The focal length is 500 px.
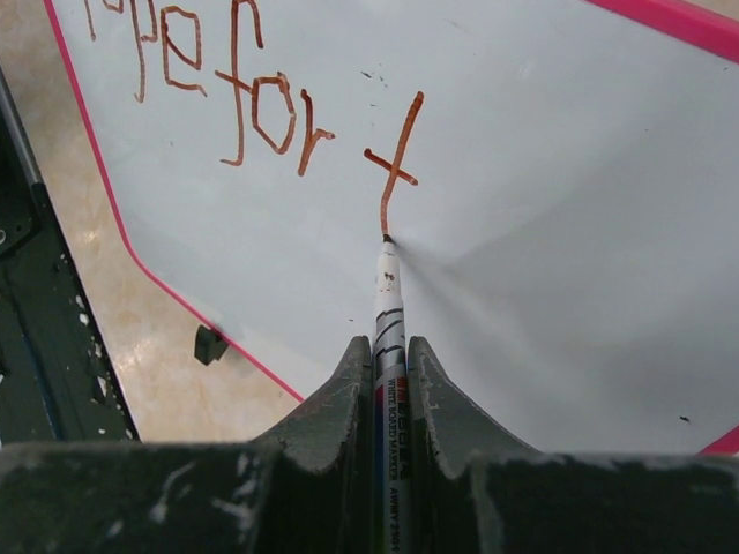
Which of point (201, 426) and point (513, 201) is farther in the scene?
point (201, 426)

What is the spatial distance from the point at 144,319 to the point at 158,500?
1.390 feet

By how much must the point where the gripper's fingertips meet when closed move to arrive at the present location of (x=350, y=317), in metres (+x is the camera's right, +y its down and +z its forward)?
(-0.017, -0.002, 0.091)

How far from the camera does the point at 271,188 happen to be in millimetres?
222

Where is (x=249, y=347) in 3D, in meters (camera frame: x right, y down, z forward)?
(-0.079, 0.047, 0.341)

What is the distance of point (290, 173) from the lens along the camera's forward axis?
0.681 ft

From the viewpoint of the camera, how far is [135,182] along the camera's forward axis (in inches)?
12.18

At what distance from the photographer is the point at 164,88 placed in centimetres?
23.3

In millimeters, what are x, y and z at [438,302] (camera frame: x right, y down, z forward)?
(27, 10, 191)

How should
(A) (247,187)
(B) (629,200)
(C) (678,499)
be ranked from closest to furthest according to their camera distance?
(C) (678,499), (B) (629,200), (A) (247,187)

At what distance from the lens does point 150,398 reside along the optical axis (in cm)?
40.6

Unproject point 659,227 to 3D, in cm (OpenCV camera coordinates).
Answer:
(7.3, -1.2, 12.0)

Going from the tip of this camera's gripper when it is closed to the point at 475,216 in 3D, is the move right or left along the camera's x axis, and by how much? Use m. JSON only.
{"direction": "right", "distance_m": 0.026}

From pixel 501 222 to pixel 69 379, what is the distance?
417mm

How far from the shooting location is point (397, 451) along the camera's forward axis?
94mm

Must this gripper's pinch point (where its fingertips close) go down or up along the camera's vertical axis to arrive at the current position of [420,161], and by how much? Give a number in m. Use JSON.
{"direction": "up", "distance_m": 0.059}

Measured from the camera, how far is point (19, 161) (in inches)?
19.46

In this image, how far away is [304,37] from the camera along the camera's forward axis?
163 mm

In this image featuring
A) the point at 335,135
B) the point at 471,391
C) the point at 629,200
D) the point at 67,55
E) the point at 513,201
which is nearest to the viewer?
the point at 629,200

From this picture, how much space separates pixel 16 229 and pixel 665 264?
52.7cm

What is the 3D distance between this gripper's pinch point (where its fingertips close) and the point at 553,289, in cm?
5.3

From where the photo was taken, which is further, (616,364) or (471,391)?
(471,391)

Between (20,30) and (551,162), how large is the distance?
603mm

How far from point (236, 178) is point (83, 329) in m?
0.285

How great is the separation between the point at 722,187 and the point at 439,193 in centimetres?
7.9

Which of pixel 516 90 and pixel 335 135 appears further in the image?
pixel 335 135

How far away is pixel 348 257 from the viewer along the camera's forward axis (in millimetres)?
214
